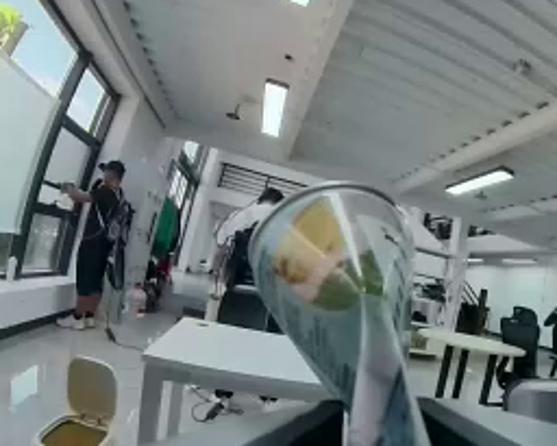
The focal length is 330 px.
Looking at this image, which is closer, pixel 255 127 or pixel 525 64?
pixel 525 64

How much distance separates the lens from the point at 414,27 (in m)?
1.98

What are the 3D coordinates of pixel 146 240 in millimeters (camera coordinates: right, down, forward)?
(-1679, 207, 4252)

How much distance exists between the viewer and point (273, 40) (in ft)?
8.81

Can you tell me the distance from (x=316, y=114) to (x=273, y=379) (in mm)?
3460

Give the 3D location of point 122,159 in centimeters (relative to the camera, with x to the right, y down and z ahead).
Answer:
(-189.6, -75.9, 400.6)

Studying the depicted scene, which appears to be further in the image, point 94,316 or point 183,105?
point 183,105

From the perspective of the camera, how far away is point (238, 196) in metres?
6.46

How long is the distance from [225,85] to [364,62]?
5.901 ft

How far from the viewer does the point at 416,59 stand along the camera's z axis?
7.563 feet

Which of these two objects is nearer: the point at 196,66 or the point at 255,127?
the point at 196,66

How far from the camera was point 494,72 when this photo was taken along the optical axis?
6.765 feet

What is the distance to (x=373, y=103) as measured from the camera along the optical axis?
317.6 centimetres

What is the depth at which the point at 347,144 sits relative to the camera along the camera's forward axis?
4.44m

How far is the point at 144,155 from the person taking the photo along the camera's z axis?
15.199 feet

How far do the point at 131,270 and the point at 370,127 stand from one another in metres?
3.27

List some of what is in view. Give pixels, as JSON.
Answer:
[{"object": "bin", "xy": [79, 425]}, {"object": "packet", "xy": [357, 410]}]

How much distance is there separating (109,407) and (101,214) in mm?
2580
